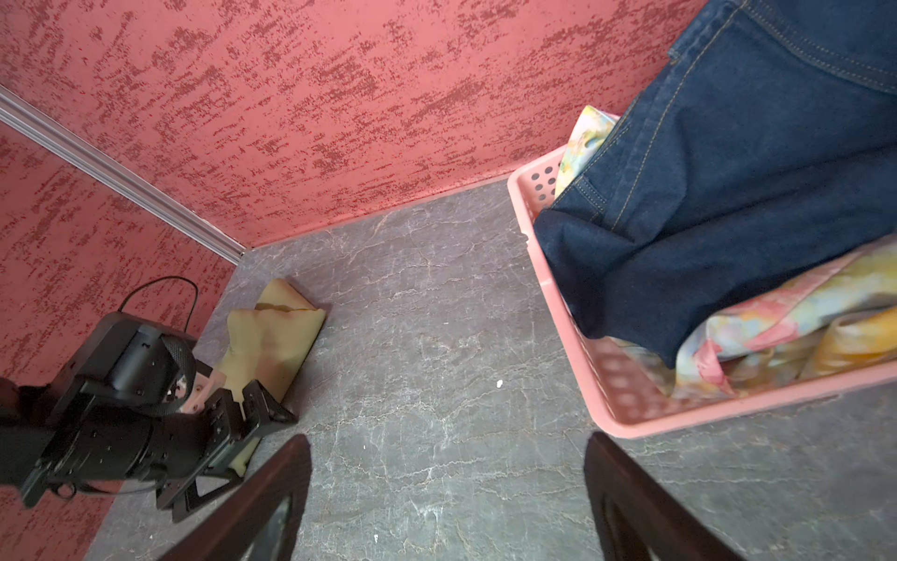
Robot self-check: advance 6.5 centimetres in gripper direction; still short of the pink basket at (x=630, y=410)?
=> Yes
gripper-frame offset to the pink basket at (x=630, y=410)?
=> 15 centimetres to the right / 12 centimetres down / 12 centimetres forward
